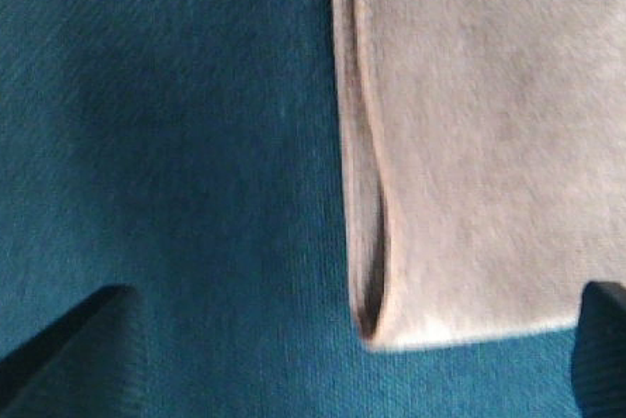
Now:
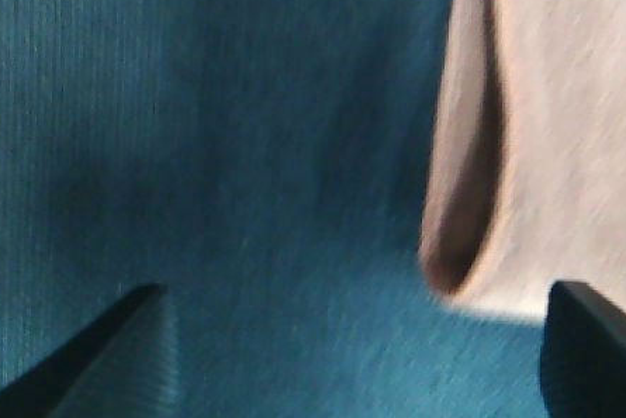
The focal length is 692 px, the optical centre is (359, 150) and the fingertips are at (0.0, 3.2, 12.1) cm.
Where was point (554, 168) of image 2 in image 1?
[441, 229]
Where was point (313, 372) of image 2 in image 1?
[282, 402]
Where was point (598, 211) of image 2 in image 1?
[486, 253]
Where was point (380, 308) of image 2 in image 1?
[326, 348]
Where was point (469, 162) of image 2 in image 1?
[375, 232]
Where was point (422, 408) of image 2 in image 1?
[375, 415]
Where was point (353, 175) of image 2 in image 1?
[285, 253]
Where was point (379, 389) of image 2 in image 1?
[337, 407]
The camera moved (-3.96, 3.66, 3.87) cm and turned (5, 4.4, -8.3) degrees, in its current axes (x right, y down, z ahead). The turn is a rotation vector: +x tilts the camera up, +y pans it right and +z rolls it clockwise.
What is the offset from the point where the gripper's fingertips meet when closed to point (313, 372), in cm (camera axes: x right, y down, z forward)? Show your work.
Same point in image 1: (282, 402)
Lens distortion: small
With the camera's turn undone = (282, 402) rotated by (-5, -4.4, 8.3) degrees = (182, 458)
Disparity in x = 182 - 313 = -131 px
Pixels from centre = 182 - 359 = -177 px
Depth = (focal length × move right - pixels from centre × move ahead) / disparity = (692 × (-3.96) - (-177) × 3.87) / (-131) = (-2740.32 - (-684.99)) / (-131) = -2055.33 / (-131) = 15.7 cm
Right of the camera = (x - centre x) × depth / focal length = (313 - 359) × 15.7 / 692 = -1.0 cm
Down from the camera = (y - centre y) × depth / focal length = (372 - 150) × 15.7 / 692 = 5.0 cm
From the fingertips = (right, down, depth) - fingertips = (-1.0, 5.0, 15.7) - (0.0, 3.2, 12.1) = (-1.0, 1.8, 3.6) cm
Between the fingers? no
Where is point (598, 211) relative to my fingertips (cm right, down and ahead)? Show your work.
Same point in image 1: (486, 253)
Lens distortion: small
With the camera's turn undone = (486, 253) rotated by (-5, -4.4, 8.3) degrees = (413, 328)
Disparity in x = 413 - 598 = -185 px
Pixels from centre = 413 - 359 = 54 px
Depth = (focal length × move right - pixels from centre × move ahead) / disparity = (692 × (-3.96) - 54 × 3.87) / (-185) = (-2740.32 - 208.98) / (-185) = -2949.3 / (-185) = 15.9 cm
Right of the camera = (x - centre x) × depth / focal length = (598 - 359) × 15.9 / 692 = 5.5 cm
Down from the camera = (y - centre y) × depth / focal length = (211 - 150) × 15.9 / 692 = 1.4 cm
From the fingertips = (right, down, depth) - fingertips = (5.5, 1.4, 15.9) - (0.0, 3.2, 12.1) = (5.5, -1.8, 3.8) cm
Between the fingers? no
